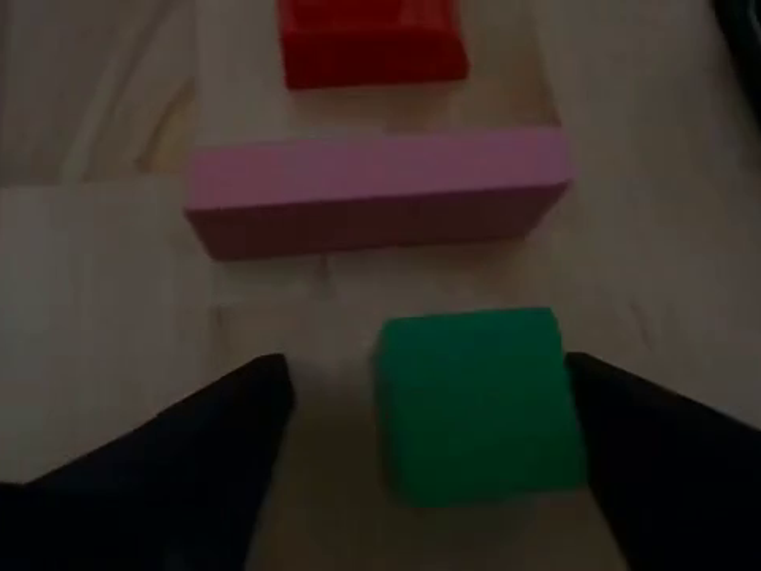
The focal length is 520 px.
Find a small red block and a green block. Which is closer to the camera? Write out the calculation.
Small red block: at (357, 42), depth ~ 11.8 cm
Green block: at (479, 430), depth ~ 8.2 cm
Depths: 8.2 < 11.8
Answer: green block
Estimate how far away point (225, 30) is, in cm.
12.9
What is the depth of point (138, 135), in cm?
12.0
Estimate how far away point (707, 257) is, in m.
0.12
